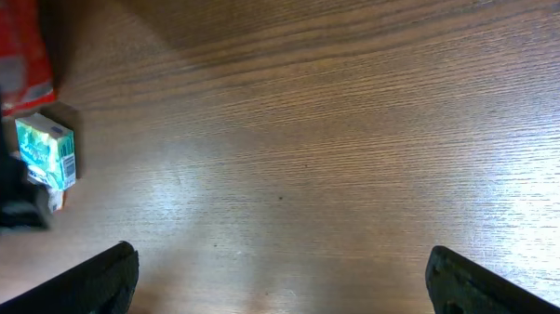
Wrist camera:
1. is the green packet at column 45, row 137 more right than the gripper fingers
no
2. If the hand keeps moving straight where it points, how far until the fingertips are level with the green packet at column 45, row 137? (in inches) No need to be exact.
About 9 inches.
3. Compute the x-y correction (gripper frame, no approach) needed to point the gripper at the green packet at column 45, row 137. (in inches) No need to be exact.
Left 10 inches, down 2 inches.
